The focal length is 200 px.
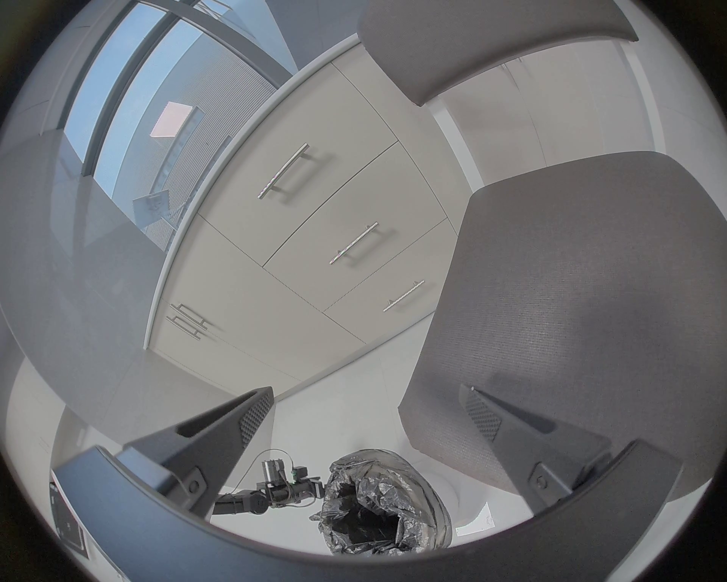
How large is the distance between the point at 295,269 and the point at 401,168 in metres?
0.355

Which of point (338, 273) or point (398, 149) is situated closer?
point (398, 149)

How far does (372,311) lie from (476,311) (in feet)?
1.554

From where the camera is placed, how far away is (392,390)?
64.4cm

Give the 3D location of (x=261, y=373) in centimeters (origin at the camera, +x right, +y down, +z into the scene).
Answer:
(-44.5, 35.8, 76.2)

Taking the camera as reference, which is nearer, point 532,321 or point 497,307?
point 532,321

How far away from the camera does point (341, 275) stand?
1.732ft

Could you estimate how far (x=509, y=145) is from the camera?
1.159 ft

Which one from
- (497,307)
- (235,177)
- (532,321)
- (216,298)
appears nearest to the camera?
(532,321)

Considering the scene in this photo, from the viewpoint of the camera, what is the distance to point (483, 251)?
0.189m

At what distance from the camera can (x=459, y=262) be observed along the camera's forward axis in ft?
0.692

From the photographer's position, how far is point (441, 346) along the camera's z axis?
0.159 meters

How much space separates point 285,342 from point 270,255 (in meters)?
0.336

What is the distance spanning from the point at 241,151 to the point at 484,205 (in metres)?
0.467

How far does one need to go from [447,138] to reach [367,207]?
22.4 cm

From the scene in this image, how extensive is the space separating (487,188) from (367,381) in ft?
2.397

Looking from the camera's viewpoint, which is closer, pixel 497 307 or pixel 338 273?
pixel 497 307

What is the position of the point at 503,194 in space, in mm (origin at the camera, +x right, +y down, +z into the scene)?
(194, -134, 218)

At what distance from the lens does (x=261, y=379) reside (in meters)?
0.789

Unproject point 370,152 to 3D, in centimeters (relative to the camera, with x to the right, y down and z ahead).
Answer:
(1.5, -28.8, 35.8)

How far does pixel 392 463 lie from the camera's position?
30.2cm

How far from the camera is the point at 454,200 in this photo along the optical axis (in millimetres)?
436

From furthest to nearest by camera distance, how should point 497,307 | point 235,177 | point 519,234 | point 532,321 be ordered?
point 235,177 > point 519,234 > point 497,307 > point 532,321
